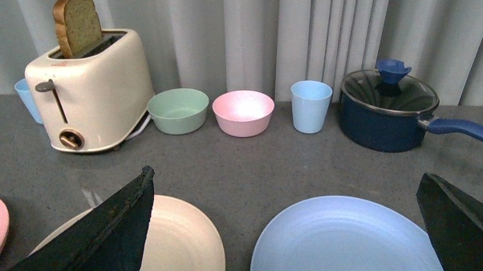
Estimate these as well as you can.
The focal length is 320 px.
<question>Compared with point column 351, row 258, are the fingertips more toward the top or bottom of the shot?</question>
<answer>The fingertips are nearer the top of the shot than point column 351, row 258.</answer>
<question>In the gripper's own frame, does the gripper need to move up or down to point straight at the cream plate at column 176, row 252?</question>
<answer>The gripper should go down.</answer>
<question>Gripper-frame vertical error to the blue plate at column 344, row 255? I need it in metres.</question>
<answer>Move the gripper 0.271 metres down.</answer>
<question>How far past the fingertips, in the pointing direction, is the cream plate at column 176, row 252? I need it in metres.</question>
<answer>Something like 0.165 metres.</answer>
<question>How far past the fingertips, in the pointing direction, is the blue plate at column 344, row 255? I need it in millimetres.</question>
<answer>Looks like 167 millimetres.</answer>
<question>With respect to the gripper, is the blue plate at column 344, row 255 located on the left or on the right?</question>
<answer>Right.</answer>
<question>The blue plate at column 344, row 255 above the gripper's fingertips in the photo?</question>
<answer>No.</answer>
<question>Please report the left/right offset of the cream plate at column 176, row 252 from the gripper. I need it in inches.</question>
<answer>Just about 4.1 inches to the left.</answer>
